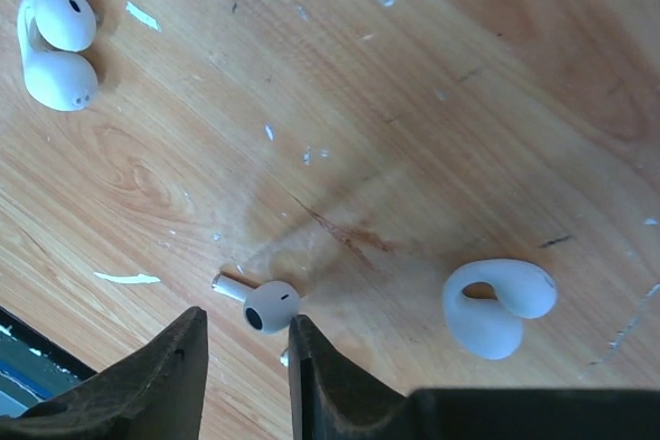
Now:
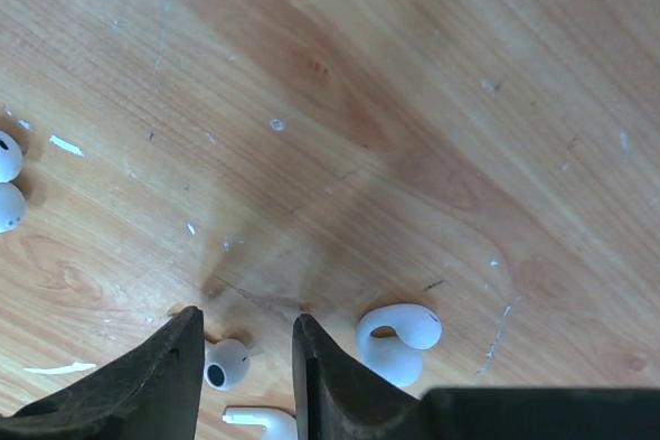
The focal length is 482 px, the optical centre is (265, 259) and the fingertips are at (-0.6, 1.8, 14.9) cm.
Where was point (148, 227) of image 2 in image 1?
[222, 126]
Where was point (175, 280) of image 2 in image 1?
[245, 193]
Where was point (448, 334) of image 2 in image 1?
[562, 307]
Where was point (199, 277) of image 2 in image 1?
[272, 193]
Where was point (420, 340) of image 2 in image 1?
[525, 307]
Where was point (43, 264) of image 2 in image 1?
[114, 160]
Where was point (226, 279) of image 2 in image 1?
[301, 199]
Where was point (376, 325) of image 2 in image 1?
[471, 280]
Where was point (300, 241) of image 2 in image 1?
[393, 161]
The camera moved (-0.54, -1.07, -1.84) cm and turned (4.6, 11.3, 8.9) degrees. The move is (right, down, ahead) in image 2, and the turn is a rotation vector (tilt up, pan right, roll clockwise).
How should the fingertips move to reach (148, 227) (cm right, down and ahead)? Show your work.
In image 1: (222, 126)
Lens distortion: small
Corrected for the turn = (222, 126) rotated by (-4.6, -11.3, -8.9) degrees = (107, 178)
Parallax in y = 178 - 227 = -49 px
Pixels from centre = 178 - 259 = -81 px
Depth = (focal length * move down - pixels from centre * move ahead) / parallax = (482 * (-1.07) - (-81) * (-1.84)) / (-49) = (-515.74 - 149.04) / (-49) = -664.78 / (-49) = 13.6 cm
Right of the camera = (x - centre x) * depth / focal length = (148 - 265) * 13.6 / 482 = -3.3 cm
Down from the camera = (y - centre y) * depth / focal length = (227 - 259) * 13.6 / 482 = -0.9 cm
Offset = (right, down, depth) - fingertips = (-3.3, -0.9, 13.6) - (-0.6, 1.8, 14.9) = (-2.7, -2.7, -1.3) cm
Between the fingers? no
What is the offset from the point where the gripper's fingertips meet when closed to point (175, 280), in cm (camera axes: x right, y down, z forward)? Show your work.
In image 1: (245, 193)
Lens distortion: small
Corrected for the turn = (245, 193) rotated by (-4.6, -11.3, -8.9) degrees = (141, 242)
Parallax in y = 242 - 280 = -38 px
Pixels from centre = 242 - 259 = -17 px
Depth = (focal length * move down - pixels from centre * move ahead) / parallax = (482 * (-1.07) - (-17) * (-1.84)) / (-38) = (-515.74 - 31.28) / (-38) = -547.02 / (-38) = 14.4 cm
Right of the camera = (x - centre x) * depth / focal length = (175 - 265) * 14.4 / 482 = -2.7 cm
Down from the camera = (y - centre y) * depth / focal length = (280 - 259) * 14.4 / 482 = 0.6 cm
Offset = (right, down, depth) - fingertips = (-2.7, 0.6, 14.4) - (-0.6, 1.8, 14.9) = (-2.1, -1.2, -0.5) cm
Between the fingers? maybe
